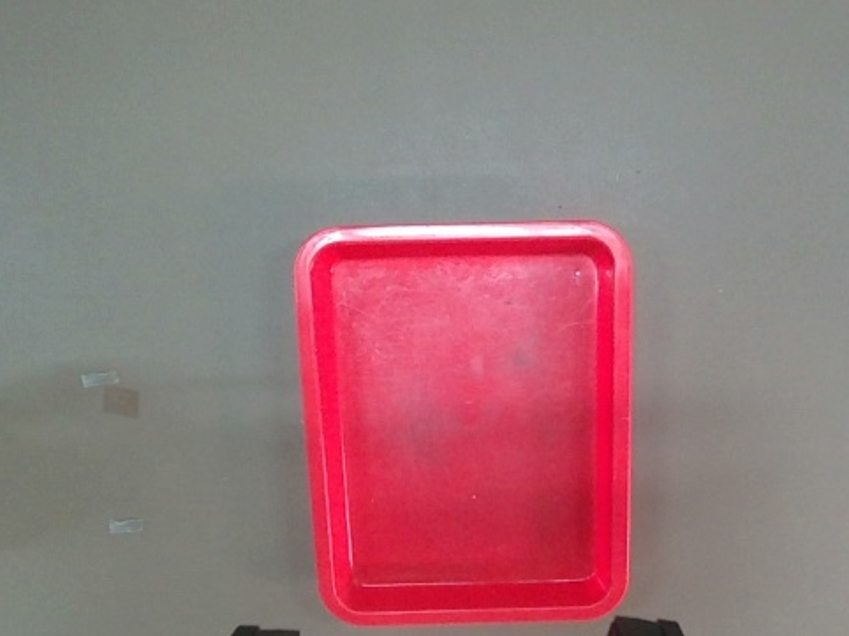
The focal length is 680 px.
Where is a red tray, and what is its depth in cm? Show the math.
Position in the image: (467, 347)
Endpoints: (461, 226), (472, 621)
Size in pixels = √((472 - 461)² + (621 - 226)²) = 395 px
Real size ≈ 32.8 cm
Depth = focal length × real size / size in pixels = 680 × 32.8 / 395 = 56.5 cm
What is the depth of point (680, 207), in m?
0.55
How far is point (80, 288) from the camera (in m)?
0.56
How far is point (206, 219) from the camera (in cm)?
54.9
